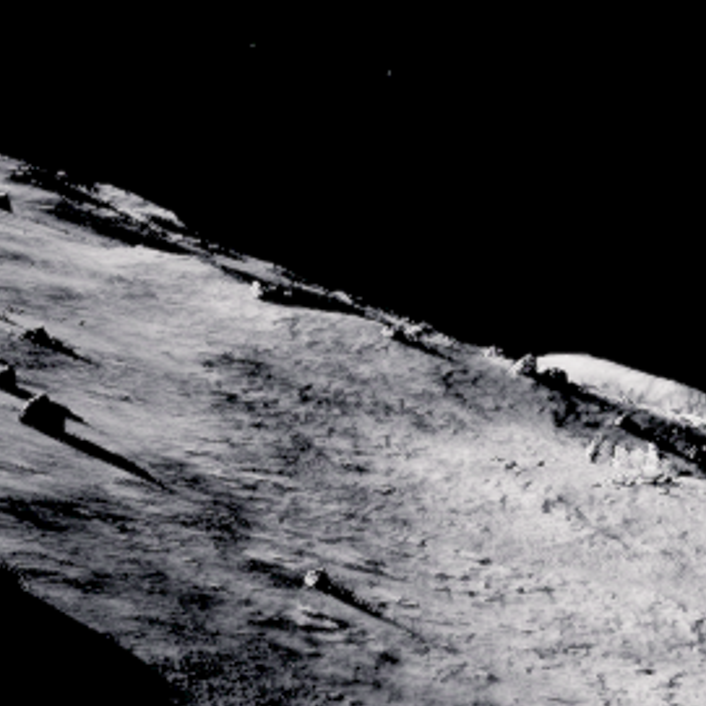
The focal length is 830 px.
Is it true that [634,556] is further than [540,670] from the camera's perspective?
Yes

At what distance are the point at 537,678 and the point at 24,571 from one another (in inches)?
514

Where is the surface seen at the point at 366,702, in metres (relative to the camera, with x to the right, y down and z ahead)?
(0.26, 5.70, 13.36)

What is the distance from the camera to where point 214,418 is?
4899 centimetres

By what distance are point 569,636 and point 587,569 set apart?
1277cm

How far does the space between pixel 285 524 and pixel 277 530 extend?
5.98 ft

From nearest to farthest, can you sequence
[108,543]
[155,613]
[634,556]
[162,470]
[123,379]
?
1. [155,613]
2. [108,543]
3. [162,470]
4. [634,556]
5. [123,379]

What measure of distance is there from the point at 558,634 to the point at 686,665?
509 cm

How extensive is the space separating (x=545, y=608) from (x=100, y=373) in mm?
30395

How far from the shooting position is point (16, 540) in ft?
45.6

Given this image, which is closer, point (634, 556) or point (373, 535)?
point (373, 535)

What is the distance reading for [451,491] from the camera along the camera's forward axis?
5146 cm

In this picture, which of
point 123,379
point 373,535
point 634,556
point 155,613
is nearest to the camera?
point 155,613

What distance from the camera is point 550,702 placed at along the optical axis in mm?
18281

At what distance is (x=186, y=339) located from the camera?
80140 millimetres

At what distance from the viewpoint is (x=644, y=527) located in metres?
51.6

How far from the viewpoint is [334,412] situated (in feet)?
230

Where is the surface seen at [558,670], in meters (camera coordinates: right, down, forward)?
(5.65, 8.72, 22.09)

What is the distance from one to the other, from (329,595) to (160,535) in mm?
4307

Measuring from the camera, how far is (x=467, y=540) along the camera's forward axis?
3947 centimetres

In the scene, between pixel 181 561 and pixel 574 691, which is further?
pixel 574 691

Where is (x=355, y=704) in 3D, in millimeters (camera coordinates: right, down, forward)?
(90, 5593, 13024)

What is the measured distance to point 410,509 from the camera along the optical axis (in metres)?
42.6
